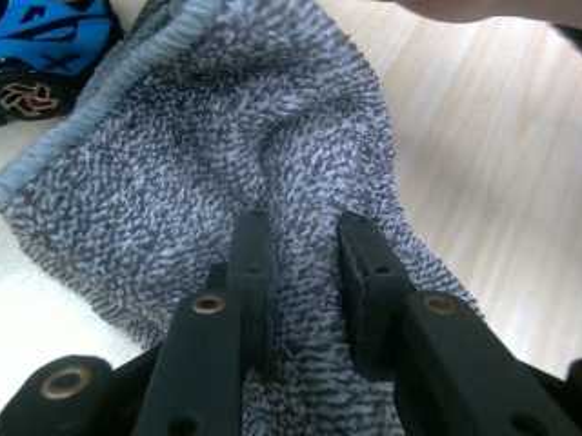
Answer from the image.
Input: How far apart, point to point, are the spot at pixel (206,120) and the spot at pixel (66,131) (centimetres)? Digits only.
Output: 3.1
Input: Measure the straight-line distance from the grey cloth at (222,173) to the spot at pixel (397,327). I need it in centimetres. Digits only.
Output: 5.2
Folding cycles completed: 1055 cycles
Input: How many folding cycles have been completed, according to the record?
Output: 1055 cycles
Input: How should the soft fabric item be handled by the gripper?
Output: It should be pinched securely at a fold and lifted slowly so that it does not slip or snag on nearby items.
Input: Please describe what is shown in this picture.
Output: A black two-fingered gripper is positioned around a fold of speckled grey cloth on a pale surface, with part of a blue toy vehicle visible in the upper left corner.
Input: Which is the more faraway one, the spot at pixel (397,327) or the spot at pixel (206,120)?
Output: spot at pixel (206,120)
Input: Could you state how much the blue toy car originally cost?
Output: The price of the toy car cannot be determined from the photo.
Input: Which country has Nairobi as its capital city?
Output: Kenya
